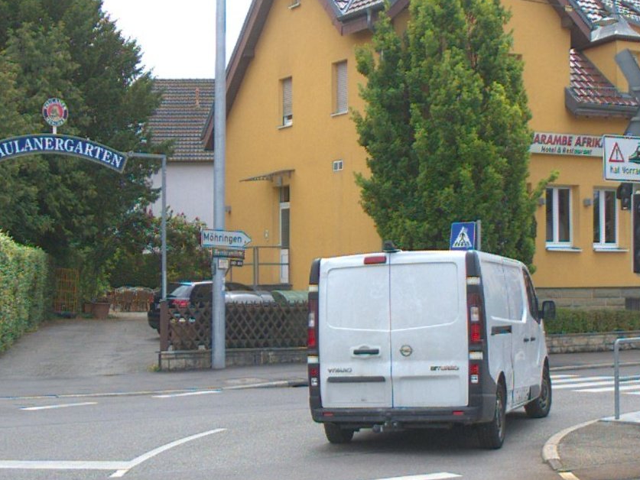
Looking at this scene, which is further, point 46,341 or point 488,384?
point 46,341

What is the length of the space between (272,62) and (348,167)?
16.5 feet

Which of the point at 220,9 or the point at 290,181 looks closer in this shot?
the point at 220,9

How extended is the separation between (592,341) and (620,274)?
2919 mm

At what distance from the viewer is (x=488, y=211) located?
28.1 m

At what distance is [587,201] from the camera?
108 feet

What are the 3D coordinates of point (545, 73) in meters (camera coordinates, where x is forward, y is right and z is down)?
(32.27, 5.75, -4.04)

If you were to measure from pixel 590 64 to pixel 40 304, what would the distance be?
1654cm

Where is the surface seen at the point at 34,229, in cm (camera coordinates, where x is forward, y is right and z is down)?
(3593, -841, -30)

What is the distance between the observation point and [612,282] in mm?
33316

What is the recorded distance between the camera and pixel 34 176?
35862mm

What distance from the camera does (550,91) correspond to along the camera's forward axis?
106 ft

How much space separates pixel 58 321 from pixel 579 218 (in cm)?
1587

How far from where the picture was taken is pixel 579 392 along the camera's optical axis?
20050mm

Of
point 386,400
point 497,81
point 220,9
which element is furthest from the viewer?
point 497,81

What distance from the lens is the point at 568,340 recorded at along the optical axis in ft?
101

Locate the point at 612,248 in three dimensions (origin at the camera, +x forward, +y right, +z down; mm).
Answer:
(33627, 7787, 212)

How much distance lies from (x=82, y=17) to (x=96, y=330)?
1088cm

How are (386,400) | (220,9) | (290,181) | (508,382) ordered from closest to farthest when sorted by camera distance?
(386,400) < (508,382) < (220,9) < (290,181)

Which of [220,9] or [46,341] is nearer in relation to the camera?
[220,9]

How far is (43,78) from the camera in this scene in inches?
1468

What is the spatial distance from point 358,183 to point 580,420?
14.1 metres

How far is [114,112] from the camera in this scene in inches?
1632
